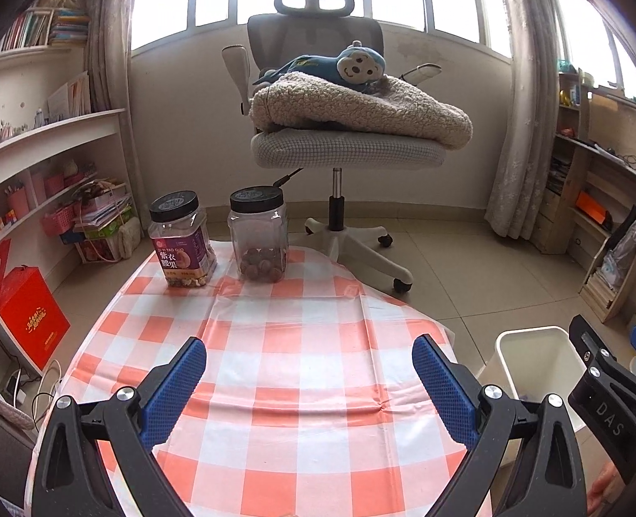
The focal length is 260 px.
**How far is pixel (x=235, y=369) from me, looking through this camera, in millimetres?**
308 millimetres.

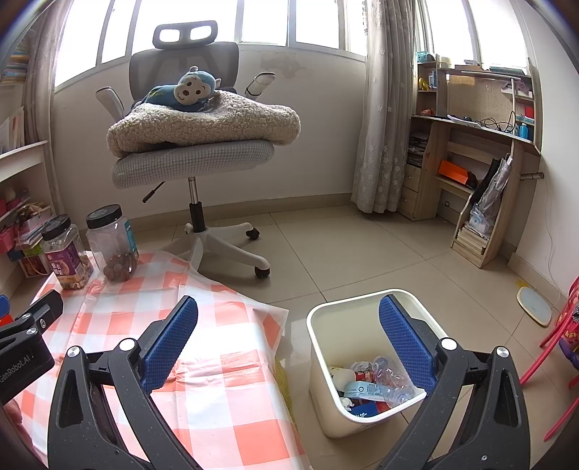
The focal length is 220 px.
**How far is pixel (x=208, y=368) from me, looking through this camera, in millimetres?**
256 millimetres.

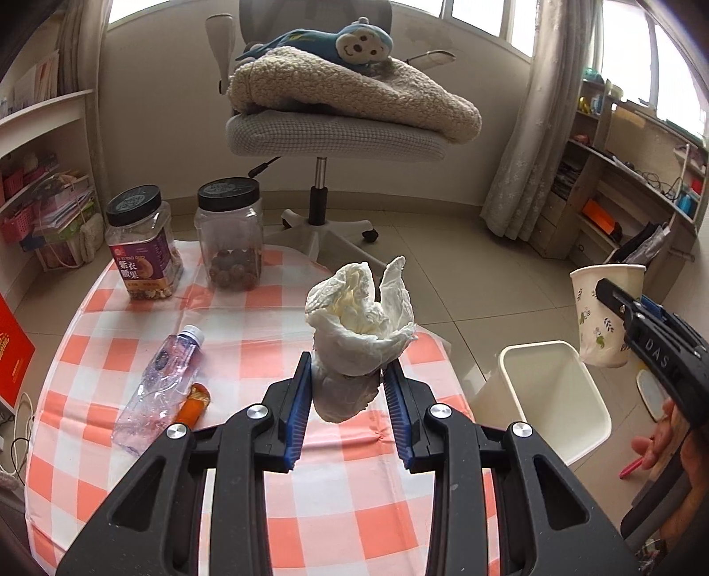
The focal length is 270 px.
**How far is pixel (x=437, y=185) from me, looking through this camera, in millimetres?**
1300 millimetres.

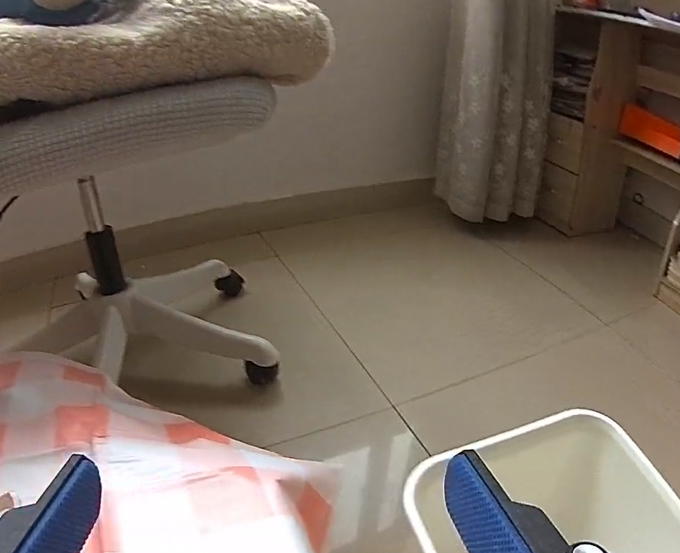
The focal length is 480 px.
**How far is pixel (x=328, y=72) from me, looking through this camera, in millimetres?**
1245 millimetres.

